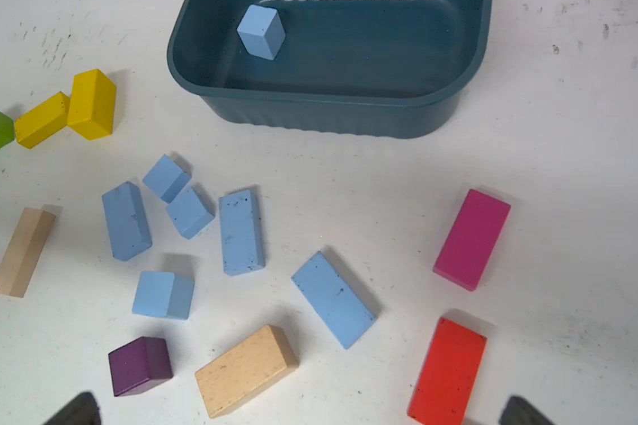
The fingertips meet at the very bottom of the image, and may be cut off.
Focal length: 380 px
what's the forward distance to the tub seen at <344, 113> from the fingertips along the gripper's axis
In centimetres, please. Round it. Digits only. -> 21
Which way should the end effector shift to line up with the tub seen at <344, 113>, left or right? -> right
